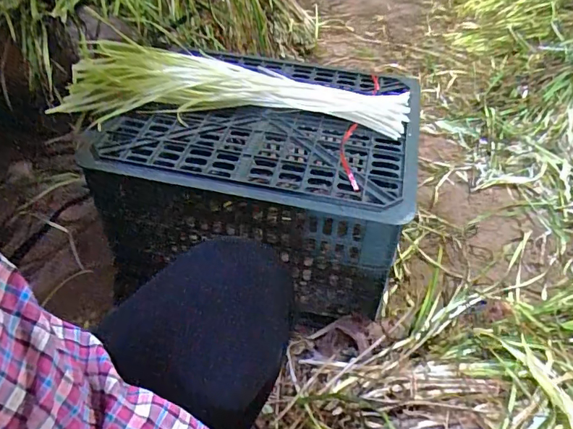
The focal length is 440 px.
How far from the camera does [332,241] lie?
64.3 cm

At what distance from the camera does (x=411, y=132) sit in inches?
27.60

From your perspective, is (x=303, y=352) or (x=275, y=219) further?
(x=303, y=352)

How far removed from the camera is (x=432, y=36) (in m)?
1.635

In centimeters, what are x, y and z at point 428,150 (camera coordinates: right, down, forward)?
(37.9, -17.0, 117.1)

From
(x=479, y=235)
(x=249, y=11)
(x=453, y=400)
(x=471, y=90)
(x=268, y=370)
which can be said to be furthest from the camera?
(x=471, y=90)

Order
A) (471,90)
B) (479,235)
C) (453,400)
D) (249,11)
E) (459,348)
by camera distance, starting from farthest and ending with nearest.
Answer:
(471,90) → (249,11) → (479,235) → (459,348) → (453,400)

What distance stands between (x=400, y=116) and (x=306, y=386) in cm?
44.6

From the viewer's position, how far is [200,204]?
638 millimetres

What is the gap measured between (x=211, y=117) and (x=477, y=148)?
75.6 centimetres

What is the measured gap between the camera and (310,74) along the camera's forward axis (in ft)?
2.785

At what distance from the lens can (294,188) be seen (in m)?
0.615

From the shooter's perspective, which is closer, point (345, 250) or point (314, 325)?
point (345, 250)

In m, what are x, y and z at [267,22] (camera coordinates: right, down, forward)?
(-0.055, -0.551, 1.256)

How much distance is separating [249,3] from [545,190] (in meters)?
0.854

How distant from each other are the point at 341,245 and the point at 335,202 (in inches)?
3.35

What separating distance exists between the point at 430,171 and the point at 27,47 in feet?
3.059

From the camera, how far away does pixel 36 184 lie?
1028 mm

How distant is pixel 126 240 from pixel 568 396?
2.249 feet

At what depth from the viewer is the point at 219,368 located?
892 mm

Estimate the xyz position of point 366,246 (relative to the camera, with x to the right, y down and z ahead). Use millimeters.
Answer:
(115, 46, 631)

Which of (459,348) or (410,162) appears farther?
(459,348)

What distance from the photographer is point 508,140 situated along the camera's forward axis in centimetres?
112.4
